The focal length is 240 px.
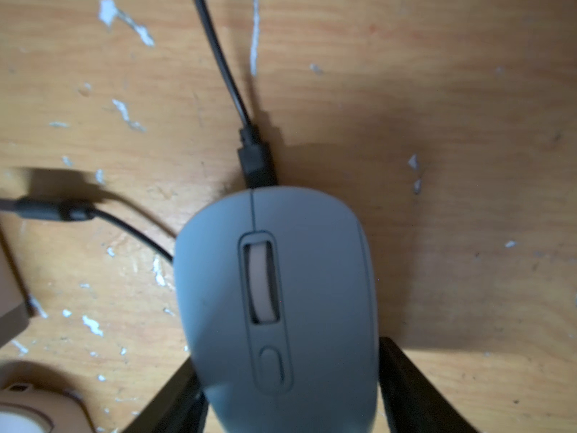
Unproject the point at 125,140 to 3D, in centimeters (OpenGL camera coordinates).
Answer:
(-5.4, 2.3, -8.0)

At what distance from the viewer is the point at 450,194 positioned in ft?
0.254

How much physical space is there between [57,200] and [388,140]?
10.9 centimetres

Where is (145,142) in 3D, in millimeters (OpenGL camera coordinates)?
(-47, 23, -79)

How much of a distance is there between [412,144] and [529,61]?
34 mm

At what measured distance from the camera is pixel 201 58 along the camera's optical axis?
2.75 inches

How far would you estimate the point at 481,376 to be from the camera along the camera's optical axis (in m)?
0.102

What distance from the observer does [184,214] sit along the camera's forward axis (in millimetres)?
87

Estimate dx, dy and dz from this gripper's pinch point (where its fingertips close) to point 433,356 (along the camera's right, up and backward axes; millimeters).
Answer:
(54, -4, -5)

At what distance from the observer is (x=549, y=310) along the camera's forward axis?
89 millimetres

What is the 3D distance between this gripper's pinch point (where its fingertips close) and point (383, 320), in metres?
0.034

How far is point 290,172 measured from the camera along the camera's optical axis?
0.079m

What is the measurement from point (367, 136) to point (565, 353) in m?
0.114

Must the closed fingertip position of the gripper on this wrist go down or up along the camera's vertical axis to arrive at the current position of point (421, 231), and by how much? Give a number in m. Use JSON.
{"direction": "up", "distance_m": 0.046}

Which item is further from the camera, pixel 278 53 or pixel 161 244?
pixel 161 244

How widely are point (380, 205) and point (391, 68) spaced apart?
37mm

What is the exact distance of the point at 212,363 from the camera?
69 mm

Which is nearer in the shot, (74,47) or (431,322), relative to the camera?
(74,47)

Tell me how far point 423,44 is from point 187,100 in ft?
0.225

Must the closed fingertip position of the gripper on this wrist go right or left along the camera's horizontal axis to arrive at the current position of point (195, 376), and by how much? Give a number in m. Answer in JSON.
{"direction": "left", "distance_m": 0.033}

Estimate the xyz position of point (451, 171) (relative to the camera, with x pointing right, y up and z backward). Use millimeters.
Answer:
(51, 13, -75)

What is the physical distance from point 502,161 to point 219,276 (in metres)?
0.089

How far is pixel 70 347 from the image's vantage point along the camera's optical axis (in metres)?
0.114

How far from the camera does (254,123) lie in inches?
2.93
